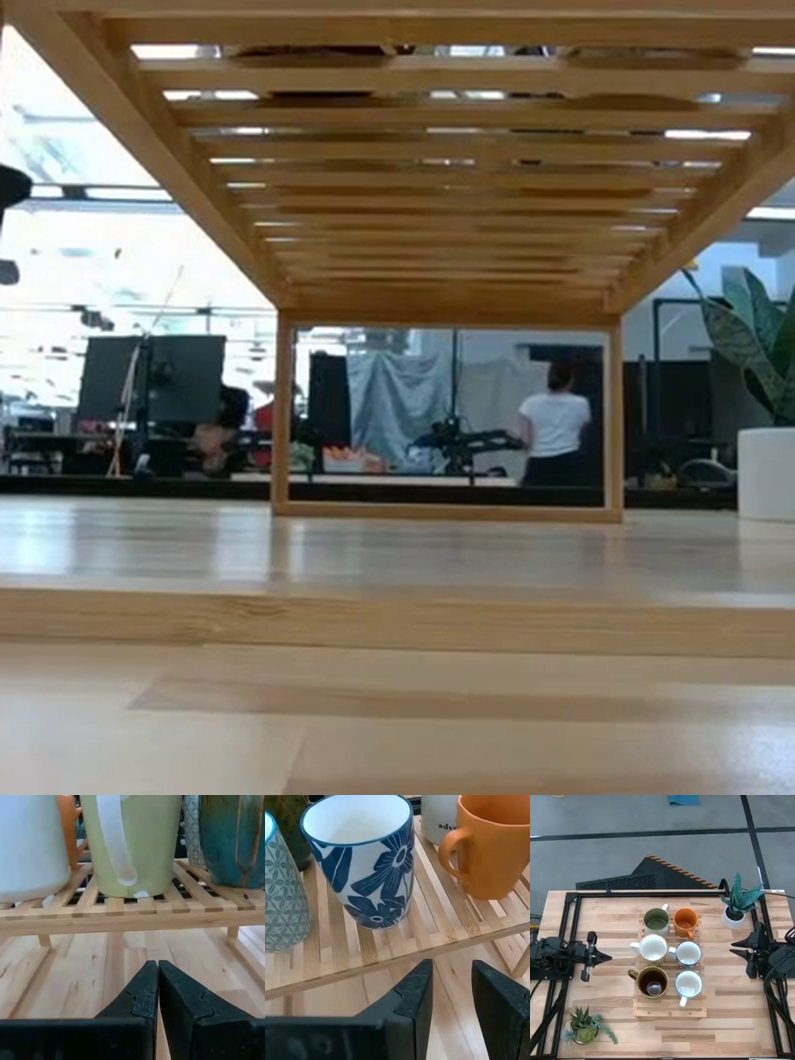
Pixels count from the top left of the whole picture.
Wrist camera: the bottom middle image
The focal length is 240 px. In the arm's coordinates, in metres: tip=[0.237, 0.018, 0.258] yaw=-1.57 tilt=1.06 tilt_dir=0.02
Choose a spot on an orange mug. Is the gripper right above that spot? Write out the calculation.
Orange mug: pixel (505, 839)
Where the gripper would land: (444, 1037)
Gap right in the image ≈ 0.056 m
Gap up in the image ≈ 0.136 m
Image right, in the arm's axes = (cos(yaw), sin(yaw)) = (cos(-1.57), sin(-1.57)) = (0.001, -1.000)
Image up, in the arm's axes = (-sin(yaw), cos(yaw)) = (1.000, 0.001)
Move = gap right × image right + gap up × image up = 0.056 × (0.001, -1.000) + 0.136 × (1.000, 0.001) = (0.136, -0.056) m
Target = tip + move = (0.237, 0.018) + (0.136, -0.056) = (0.373, -0.038) m
Length of the move = √(0.136² + (-0.056)²) = 0.147 m
Lined up (within 0.02 m)? 0.147 ≥ 0.02, so no
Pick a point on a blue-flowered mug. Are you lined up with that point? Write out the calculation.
Blue-flowered mug: pixel (370, 857)
Where the gripper would land: (444, 1037)
Gap right in the image ≈ -0.053 m
Gap up in the image ≈ 0.091 m
Image right, in the arm's axes = (cos(yaw), sin(yaw)) = (cos(-1.57), sin(-1.57)) = (0.001, -1.000)
Image up, in the arm's axes = (-sin(yaw), cos(yaw)) = (1.000, 0.001)
Move = gap right × image right + gap up × image up = -0.053 × (0.001, -1.000) + 0.091 × (1.000, 0.001) = (0.091, 0.053) m
Target = tip + move = (0.237, 0.018) + (0.091, 0.053) = (0.328, 0.071) m
Length of the move = √(0.091² + 0.053²) = 0.105 m
Lined up (within 0.02 m)? 0.105 ≥ 0.02, so no
